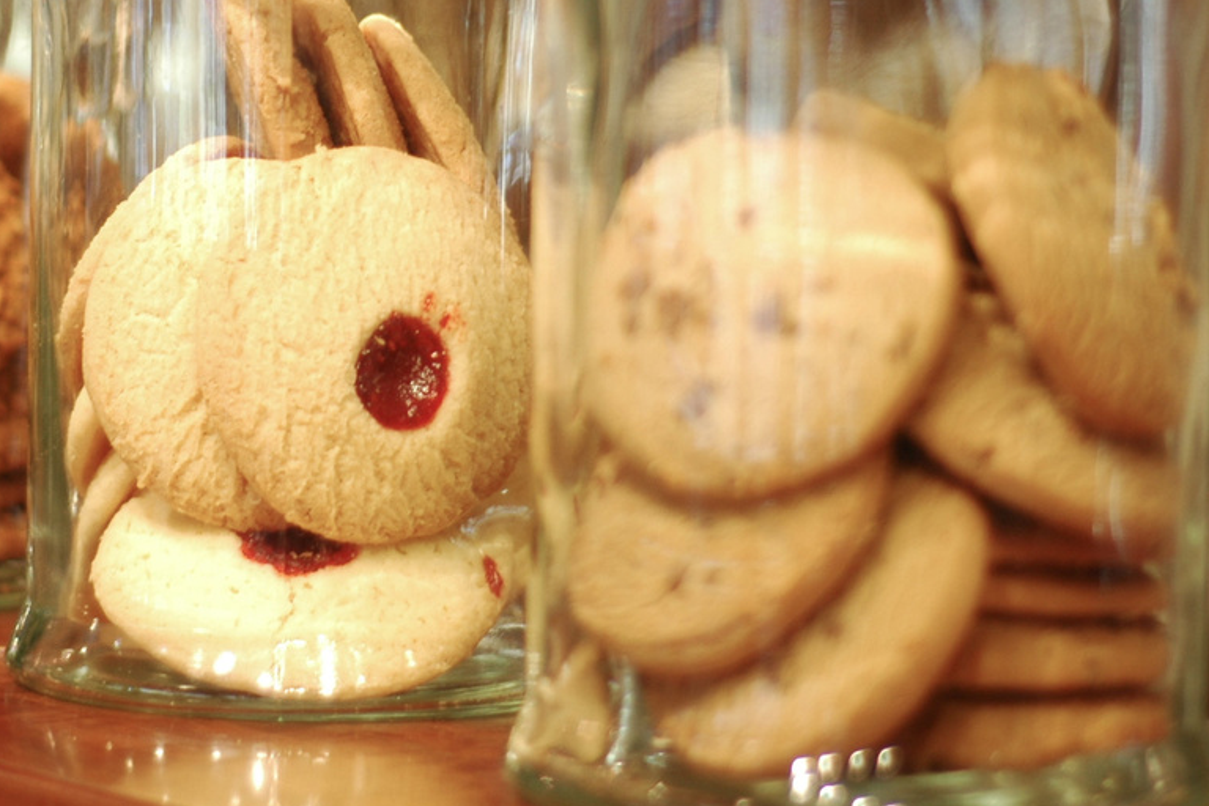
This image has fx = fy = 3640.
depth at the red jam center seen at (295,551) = 27 inches
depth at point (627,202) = 24 inches
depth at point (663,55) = 24 inches
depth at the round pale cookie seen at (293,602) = 27 inches
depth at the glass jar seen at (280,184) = 27 inches
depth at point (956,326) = 23 inches
